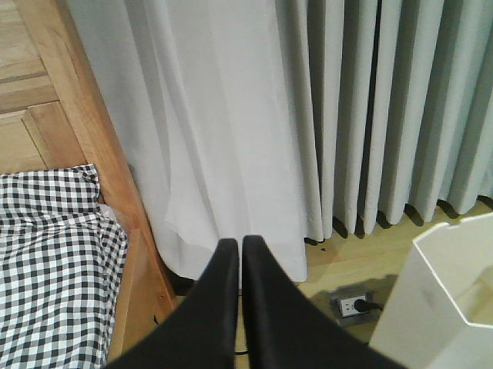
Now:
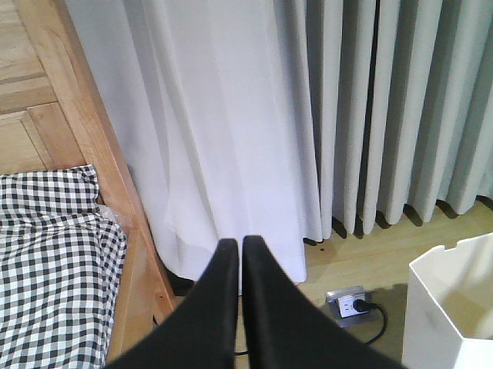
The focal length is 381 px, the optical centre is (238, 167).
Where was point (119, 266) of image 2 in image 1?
[119, 265]
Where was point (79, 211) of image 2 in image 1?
[80, 211]
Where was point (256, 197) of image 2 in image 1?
[257, 197]
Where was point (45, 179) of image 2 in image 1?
[46, 178]
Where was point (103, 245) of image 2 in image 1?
[104, 245]
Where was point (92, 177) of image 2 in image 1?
[92, 176]
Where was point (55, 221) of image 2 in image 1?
[55, 221]
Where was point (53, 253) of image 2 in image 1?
[54, 252]
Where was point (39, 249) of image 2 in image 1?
[40, 248]
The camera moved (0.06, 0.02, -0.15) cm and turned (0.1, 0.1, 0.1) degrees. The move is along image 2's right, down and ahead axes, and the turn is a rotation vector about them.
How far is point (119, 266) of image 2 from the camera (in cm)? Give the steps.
Same point in image 1: (119, 265)
Lens distortion: small
Corrected for the turn = (119, 265) rotated by (-0.1, -0.1, -0.1) degrees = (118, 266)
Shift in x = 118 - 119 = -1 px, too small to triangulate
Depth ≈ 77.8 cm
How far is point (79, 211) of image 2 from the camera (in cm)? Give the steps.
Same point in image 1: (80, 211)
Lens distortion: small
Corrected for the turn = (80, 211) rotated by (-0.1, -0.1, -0.1) degrees = (79, 212)
Shift in y = 212 - 211 = 1 px, too small to triangulate
Depth ≈ 80.9 cm
